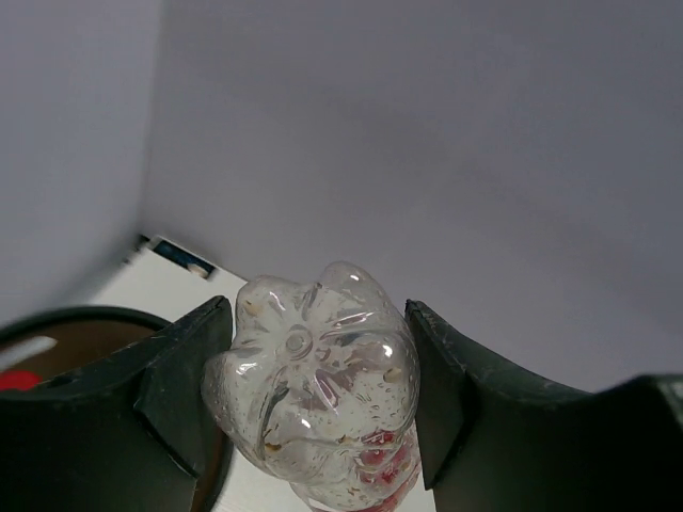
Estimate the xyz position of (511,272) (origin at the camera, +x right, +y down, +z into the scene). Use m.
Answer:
(0.240, 0.017, 0.562)

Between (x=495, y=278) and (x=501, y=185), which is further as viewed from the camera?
(x=495, y=278)

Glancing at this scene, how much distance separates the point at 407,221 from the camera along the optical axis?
0.56m

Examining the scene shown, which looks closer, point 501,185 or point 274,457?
point 274,457

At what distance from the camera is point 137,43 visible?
1.529ft

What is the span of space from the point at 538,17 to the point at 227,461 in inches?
18.41

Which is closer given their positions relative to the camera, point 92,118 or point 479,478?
point 479,478

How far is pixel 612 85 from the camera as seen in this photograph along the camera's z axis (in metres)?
0.41

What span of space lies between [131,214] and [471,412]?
688mm

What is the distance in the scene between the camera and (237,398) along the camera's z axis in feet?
0.37

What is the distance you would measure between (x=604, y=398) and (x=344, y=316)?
88 mm

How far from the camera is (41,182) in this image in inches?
16.95

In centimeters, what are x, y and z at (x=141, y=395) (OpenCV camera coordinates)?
(-3.7, 2.6, 8.0)

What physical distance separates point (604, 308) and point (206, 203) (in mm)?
582

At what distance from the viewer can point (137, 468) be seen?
0.08 metres

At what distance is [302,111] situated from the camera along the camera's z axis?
506 mm

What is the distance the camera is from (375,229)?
582 millimetres
